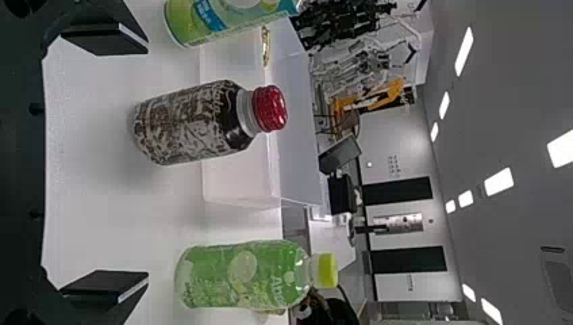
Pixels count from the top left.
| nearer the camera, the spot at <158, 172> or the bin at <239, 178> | spot at <158, 172> |
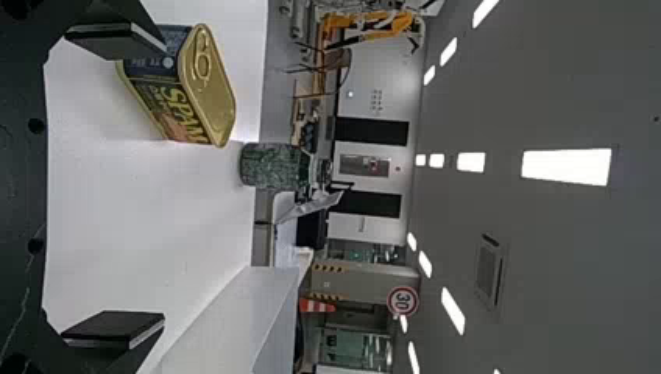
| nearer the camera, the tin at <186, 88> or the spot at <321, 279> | tin at <186, 88> |
